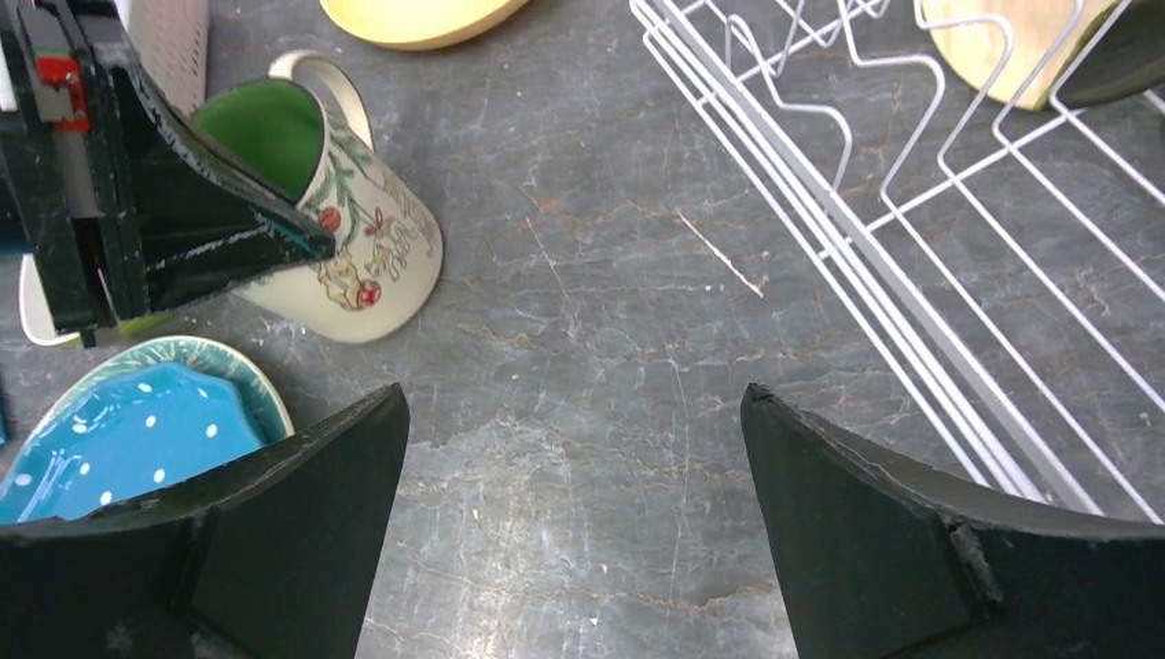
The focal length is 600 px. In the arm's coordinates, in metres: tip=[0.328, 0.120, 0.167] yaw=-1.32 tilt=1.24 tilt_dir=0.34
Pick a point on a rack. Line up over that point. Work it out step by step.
Rack: at (969, 209)
Going straight down, the gripper lands at: (652, 470)
Gap right in the image ≈ 0.164 m
Gap up in the image ≈ 0.122 m
Image right, in the arm's axes = (cos(yaw), sin(yaw)) = (cos(-1.32), sin(-1.32)) = (0.248, -0.969)
Image up, in the arm's axes = (-sin(yaw), cos(yaw)) = (0.969, 0.248)
Move = gap right × image right + gap up × image up = 0.164 × (0.248, -0.969) + 0.122 × (0.969, 0.248) = (0.159, -0.129) m
Goal = tip + move = (0.328, 0.120) + (0.159, -0.129) = (0.487, -0.009) m
Length of the move = √(0.159² + (-0.129)²) = 0.205 m
Lined up already (within 0.02 m)? 0.205 ≥ 0.02, so no
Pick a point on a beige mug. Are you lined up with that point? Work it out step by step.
Beige mug: at (353, 295)
Going straight down, the gripper lands at: (652, 470)
Gap right in the image ≈ -0.145 m
Gap up in the image ≈ 0.086 m
Image right, in the arm's axes = (cos(yaw), sin(yaw)) = (cos(-1.32), sin(-1.32)) = (0.248, -0.969)
Image up, in the arm's axes = (-sin(yaw), cos(yaw)) = (0.969, 0.248)
Move = gap right × image right + gap up × image up = -0.145 × (0.248, -0.969) + 0.086 × (0.969, 0.248) = (0.047, 0.162) m
Goal = tip + move = (0.328, 0.120) + (0.047, 0.162) = (0.375, 0.282) m
Length of the move = √(0.047² + 0.162²) = 0.169 m
Lined up (within 0.02 m)? 0.169 ≥ 0.02, so no
